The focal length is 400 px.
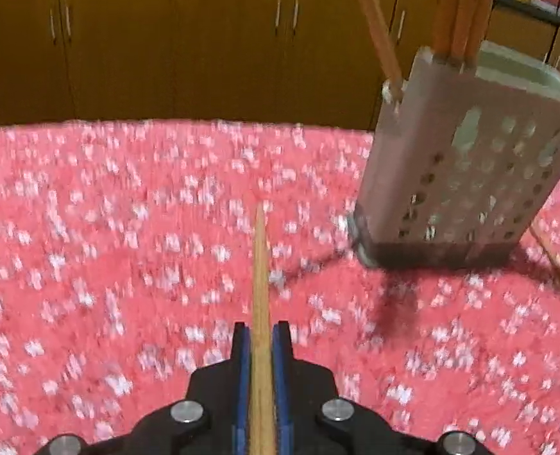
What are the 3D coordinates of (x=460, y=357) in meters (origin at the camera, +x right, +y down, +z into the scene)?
(0.111, 0.078, 0.212)

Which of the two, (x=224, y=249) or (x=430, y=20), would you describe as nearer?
(x=224, y=249)

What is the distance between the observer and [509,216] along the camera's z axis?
24.1 centimetres

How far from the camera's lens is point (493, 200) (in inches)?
9.05

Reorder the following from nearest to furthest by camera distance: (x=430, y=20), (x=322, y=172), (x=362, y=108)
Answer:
(x=322, y=172) < (x=430, y=20) < (x=362, y=108)

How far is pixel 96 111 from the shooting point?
131.6 centimetres

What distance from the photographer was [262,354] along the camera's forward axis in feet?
0.359

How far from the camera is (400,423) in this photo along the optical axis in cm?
18.0

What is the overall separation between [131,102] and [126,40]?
0.243 meters

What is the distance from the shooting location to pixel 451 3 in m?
0.134

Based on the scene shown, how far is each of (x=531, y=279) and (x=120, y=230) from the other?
1.038ft

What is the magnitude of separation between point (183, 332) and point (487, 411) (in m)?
0.182

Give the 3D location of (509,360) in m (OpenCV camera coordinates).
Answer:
(0.148, 0.084, 0.212)

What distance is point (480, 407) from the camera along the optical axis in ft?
0.618

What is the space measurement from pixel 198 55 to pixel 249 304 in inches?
48.41

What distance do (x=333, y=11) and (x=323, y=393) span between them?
1364mm

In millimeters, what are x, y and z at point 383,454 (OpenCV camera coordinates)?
(21, 44, 67)

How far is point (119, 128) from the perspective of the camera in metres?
0.352

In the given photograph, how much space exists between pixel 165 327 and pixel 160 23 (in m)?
1.234

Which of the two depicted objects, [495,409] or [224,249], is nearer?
[495,409]

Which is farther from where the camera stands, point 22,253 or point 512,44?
point 512,44

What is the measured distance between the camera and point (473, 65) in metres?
0.159

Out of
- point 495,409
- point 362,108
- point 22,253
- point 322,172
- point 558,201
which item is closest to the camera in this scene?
point 495,409
